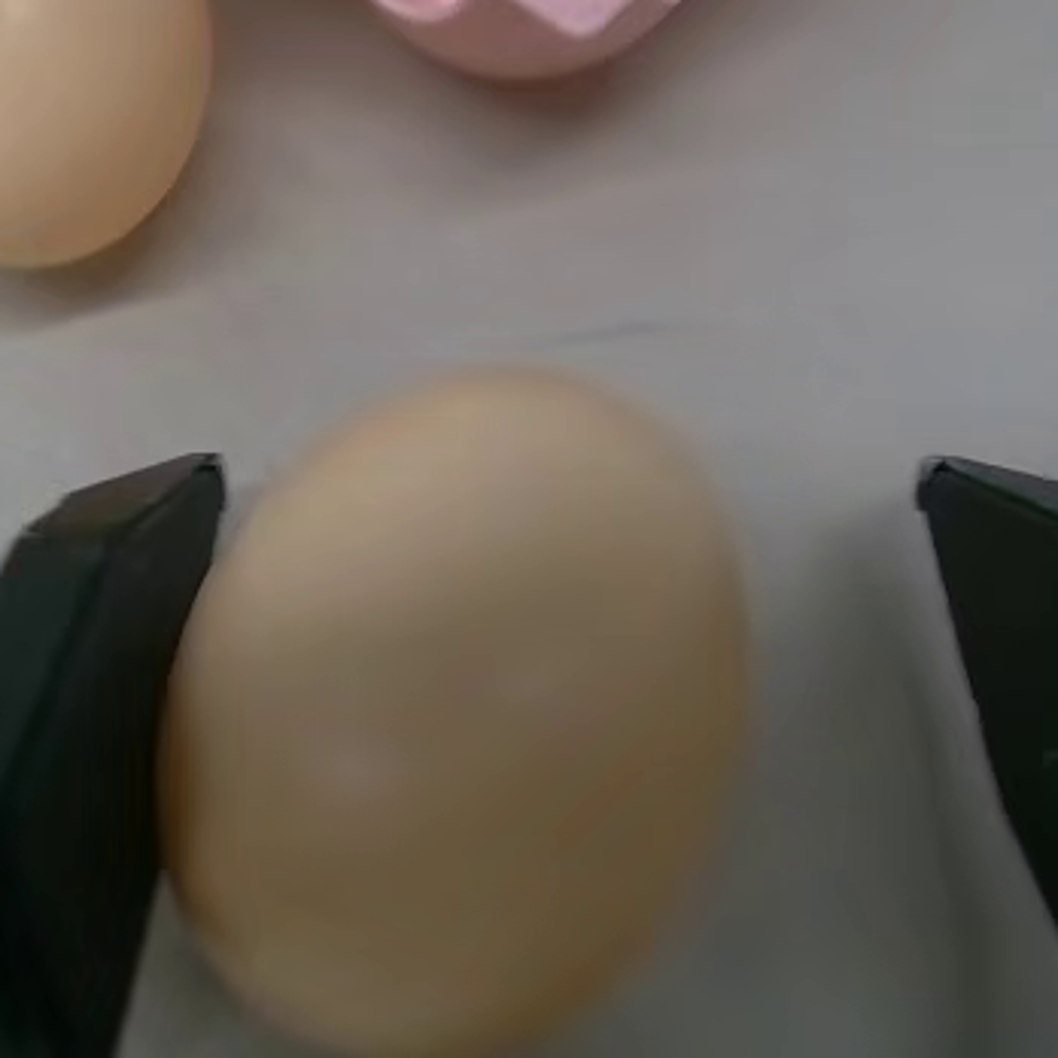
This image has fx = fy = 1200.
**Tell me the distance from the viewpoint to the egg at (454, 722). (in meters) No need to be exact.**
I'd estimate 0.07 meters.

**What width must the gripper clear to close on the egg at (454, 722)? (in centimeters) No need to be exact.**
Around 4 centimeters, I'd say.

